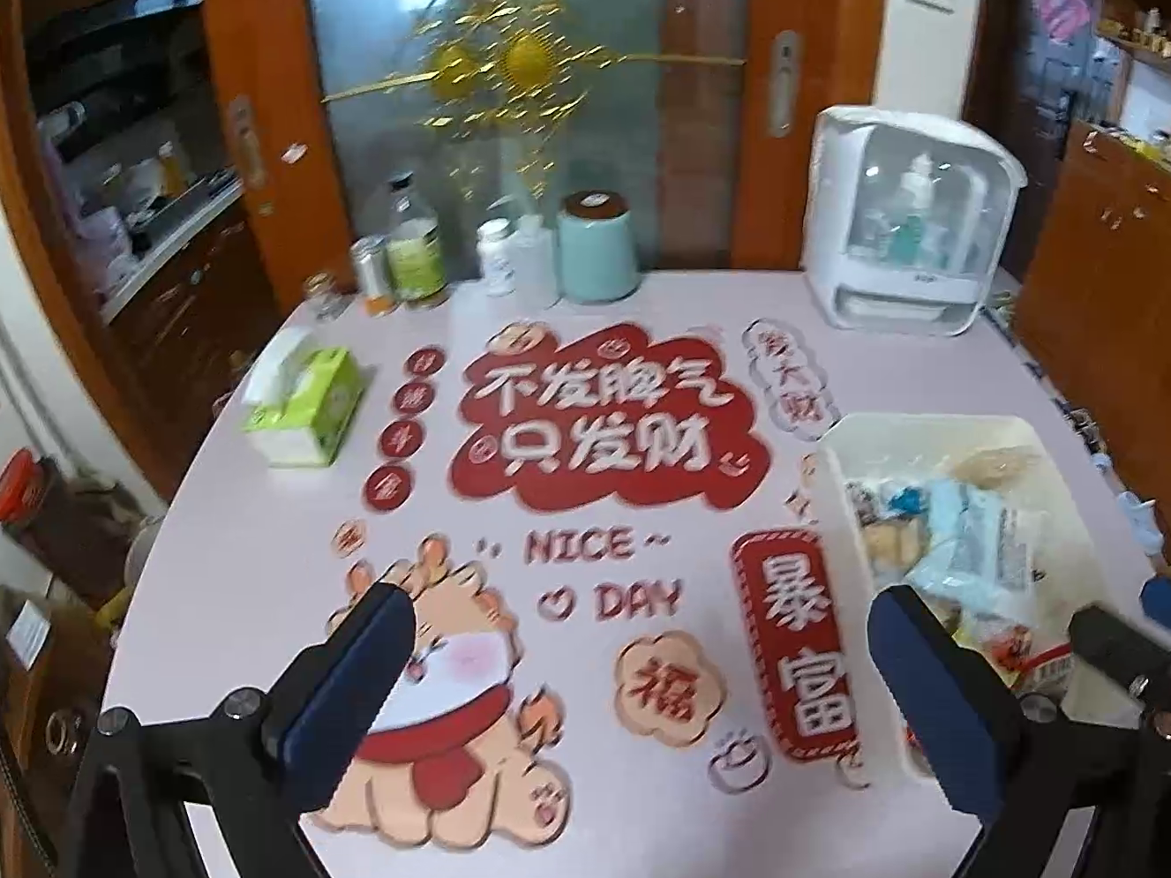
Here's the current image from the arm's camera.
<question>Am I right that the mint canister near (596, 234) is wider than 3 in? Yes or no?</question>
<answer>yes</answer>
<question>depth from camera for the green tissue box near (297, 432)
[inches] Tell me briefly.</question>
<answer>Estimated at 19.0 in.</answer>
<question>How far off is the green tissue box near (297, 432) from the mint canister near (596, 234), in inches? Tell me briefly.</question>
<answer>Roughly 16.9 in in a straight line.</answer>
